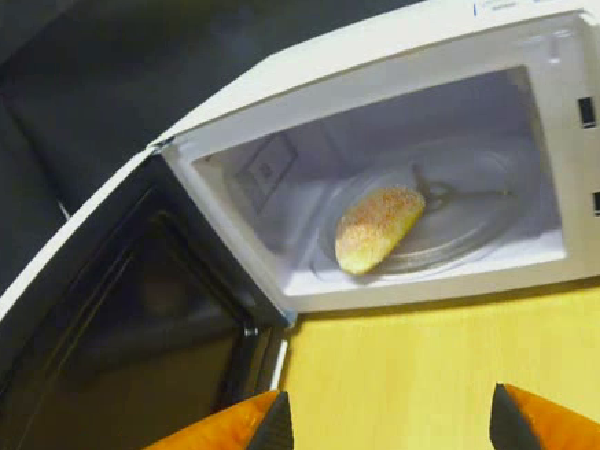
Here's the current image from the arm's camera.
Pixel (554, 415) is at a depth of 0.102 metres.
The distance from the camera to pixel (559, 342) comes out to 0.279 metres.
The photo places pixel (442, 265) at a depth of 0.356 metres.
